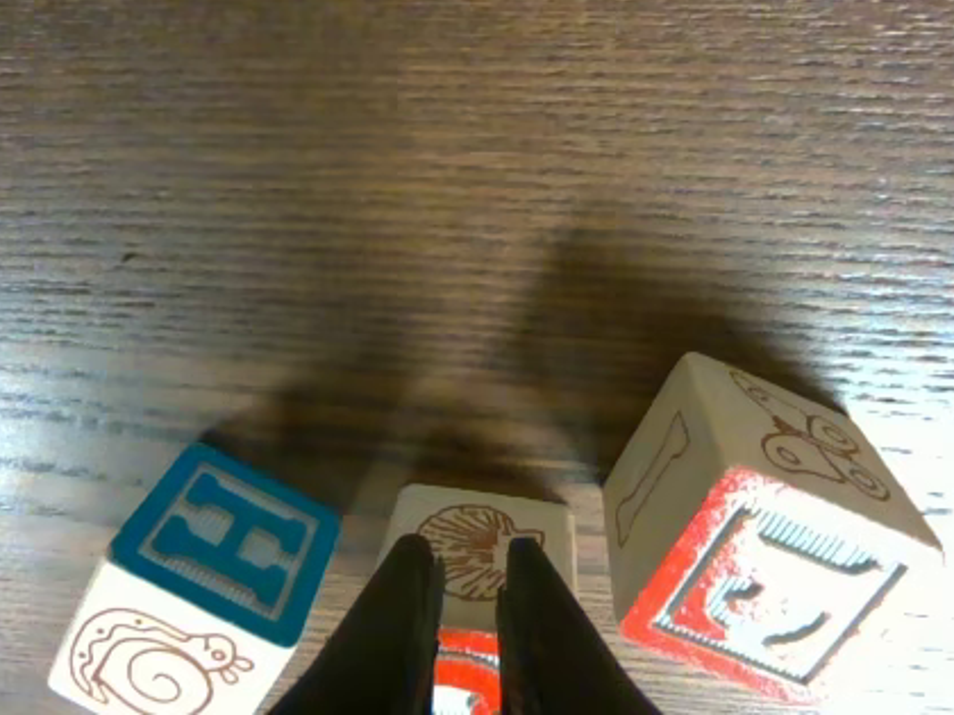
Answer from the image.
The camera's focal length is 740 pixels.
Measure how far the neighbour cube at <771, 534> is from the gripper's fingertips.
It measures 0.038 metres.
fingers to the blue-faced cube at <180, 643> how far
The fingertips are 0.042 metres from the blue-faced cube at <180, 643>.
